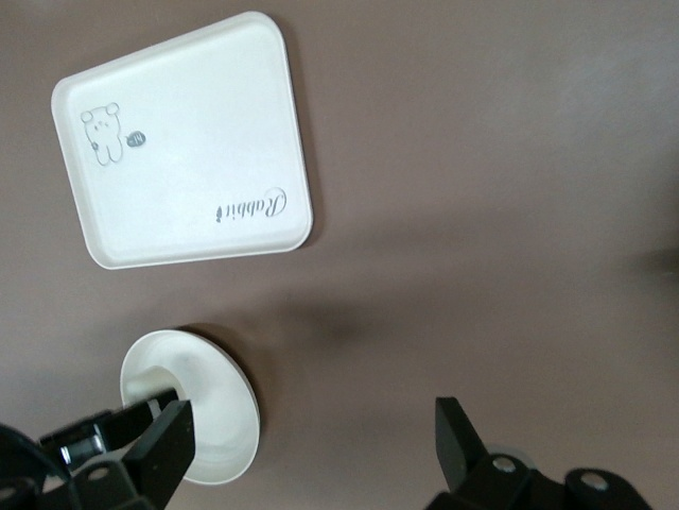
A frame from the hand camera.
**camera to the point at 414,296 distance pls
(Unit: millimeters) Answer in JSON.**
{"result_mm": 382}

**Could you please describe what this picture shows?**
A white rectangular tray with a small animal drawing and some lettering rests on a brownish-grey surface, while a black gripper reaches in at the bottom beside a round white dish-like object.

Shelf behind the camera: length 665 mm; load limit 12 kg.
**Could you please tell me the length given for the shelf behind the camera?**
The shelf's length is given as 665 mm.

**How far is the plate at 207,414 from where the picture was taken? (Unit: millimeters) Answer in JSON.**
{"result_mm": 496}

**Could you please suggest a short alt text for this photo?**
White tray and round dish near black gripper

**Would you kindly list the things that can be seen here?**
A white rectangular tray, a round white dish-like object and the black parts of a gripper are in view.

